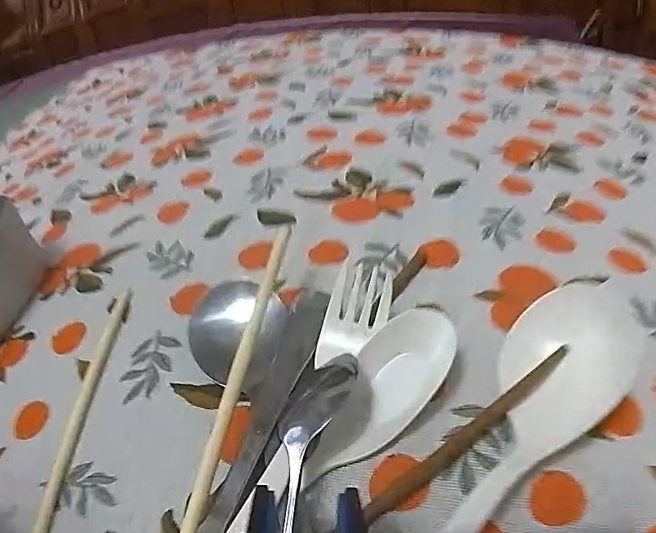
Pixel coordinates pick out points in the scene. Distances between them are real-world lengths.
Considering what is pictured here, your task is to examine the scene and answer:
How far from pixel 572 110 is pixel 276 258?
277mm

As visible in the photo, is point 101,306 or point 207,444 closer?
point 207,444

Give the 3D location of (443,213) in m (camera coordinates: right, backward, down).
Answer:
(0.060, -0.260, -0.029)

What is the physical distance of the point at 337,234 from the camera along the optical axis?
0.256 m

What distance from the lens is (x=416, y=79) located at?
1.370 ft

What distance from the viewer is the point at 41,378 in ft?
0.689

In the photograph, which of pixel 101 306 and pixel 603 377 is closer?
pixel 603 377

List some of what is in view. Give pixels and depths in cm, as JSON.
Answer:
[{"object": "large steel spoon", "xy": [228, 325], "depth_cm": 20.6}, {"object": "white plastic fork", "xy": [354, 305], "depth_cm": 21.5}, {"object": "steel knife", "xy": [285, 362], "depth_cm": 18.0}, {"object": "small steel spoon", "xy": [297, 451], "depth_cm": 15.4}]

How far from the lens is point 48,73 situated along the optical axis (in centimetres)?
136.3

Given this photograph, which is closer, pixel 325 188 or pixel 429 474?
pixel 429 474

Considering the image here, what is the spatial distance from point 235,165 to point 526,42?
38.3cm

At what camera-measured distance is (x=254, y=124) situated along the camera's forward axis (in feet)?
1.244

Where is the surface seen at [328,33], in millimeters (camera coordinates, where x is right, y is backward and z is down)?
(4, -578, -293)

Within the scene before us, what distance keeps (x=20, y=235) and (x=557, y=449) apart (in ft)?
0.935

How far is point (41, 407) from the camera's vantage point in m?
0.196

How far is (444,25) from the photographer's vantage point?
94.5 cm

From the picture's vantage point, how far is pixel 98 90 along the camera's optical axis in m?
0.572

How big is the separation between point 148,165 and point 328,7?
968mm
